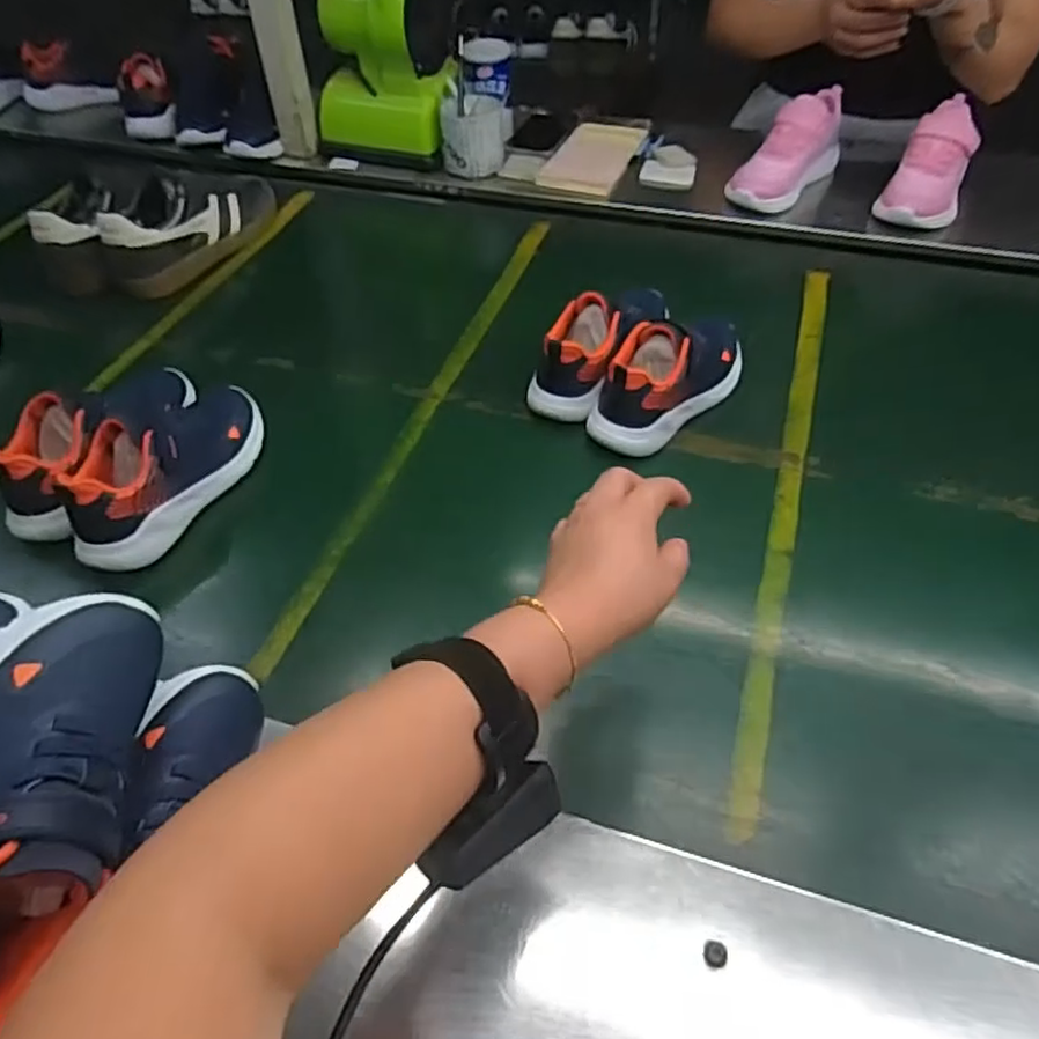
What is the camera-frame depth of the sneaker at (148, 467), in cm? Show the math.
Edges: (77, 560), (248, 392)
Physical size across the line of sight: about 20.6 cm
Apparent size = sqrt((248 - 77)^2 + (560 - 392)^2) = 240 px
Focal length: about 760 px
Distance = focal length * physical size / apparent size = 760 * 20.6 / 240 = 65.2 cm
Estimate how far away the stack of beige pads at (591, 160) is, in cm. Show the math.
Edges: (535, 184), (647, 131)
Physical size across the line of sight: about 17.1 cm
Apparent size = sqrt((647 - 535)^2 + (184 - 131)^2) = 124 px
Distance = focal length * physical size / apparent size = 760 * 17.1 / 124 = 104.8 cm
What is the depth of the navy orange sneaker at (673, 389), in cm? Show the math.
Edges: (602, 384), (738, 384)
Physical size across the line of sight: about 12.9 cm
Apparent size = 738 - 602 = 136 px
Distance = focal length * physical size / apparent size = 760 * 12.9 / 136 = 72.1 cm
